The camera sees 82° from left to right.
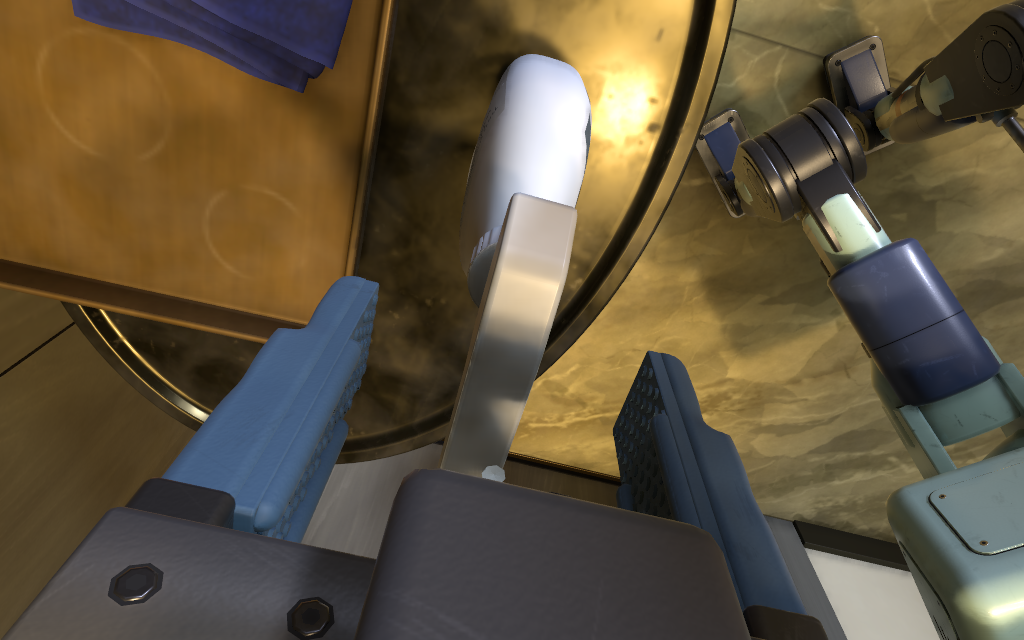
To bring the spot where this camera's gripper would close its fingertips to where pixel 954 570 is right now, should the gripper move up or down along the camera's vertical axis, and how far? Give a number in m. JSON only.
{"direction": "down", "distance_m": 0.120}

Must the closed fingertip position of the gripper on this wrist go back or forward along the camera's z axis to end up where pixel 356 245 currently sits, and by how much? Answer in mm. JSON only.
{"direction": "forward", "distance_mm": 213}

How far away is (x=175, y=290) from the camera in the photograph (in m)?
0.411

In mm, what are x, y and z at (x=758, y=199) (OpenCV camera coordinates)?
(246, -120, 593)

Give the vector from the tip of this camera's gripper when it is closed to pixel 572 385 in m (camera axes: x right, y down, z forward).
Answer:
(0.118, 0.115, 0.982)

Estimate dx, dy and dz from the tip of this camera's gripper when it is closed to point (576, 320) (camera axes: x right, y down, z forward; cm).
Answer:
(4.7, -1.0, 25.1)

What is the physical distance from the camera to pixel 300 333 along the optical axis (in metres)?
0.120

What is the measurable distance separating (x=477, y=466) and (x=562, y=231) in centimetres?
7.6

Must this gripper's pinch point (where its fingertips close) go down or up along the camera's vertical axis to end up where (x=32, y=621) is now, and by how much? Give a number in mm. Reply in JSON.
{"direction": "down", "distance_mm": 17}

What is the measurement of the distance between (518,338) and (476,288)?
4.9 cm

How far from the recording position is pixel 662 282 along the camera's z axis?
3.372 feet

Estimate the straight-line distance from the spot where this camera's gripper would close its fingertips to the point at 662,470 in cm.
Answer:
5.5

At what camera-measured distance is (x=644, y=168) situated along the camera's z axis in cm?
36.7

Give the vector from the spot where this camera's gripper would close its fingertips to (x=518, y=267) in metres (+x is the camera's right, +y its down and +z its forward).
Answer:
(0.004, -0.024, -0.004)

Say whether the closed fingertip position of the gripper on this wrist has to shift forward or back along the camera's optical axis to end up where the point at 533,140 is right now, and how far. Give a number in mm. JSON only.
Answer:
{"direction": "forward", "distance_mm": 77}

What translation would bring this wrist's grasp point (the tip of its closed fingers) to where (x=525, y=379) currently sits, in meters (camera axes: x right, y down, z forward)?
(0.006, 0.006, 0.006)

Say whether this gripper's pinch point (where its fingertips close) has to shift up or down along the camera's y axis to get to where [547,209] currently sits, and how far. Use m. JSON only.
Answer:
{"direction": "up", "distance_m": 0.041}

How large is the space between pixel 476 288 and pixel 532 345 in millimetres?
50

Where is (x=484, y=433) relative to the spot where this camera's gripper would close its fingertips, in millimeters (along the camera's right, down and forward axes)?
(-6, 23, 17)

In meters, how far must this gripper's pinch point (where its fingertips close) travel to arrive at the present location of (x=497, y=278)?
0.022
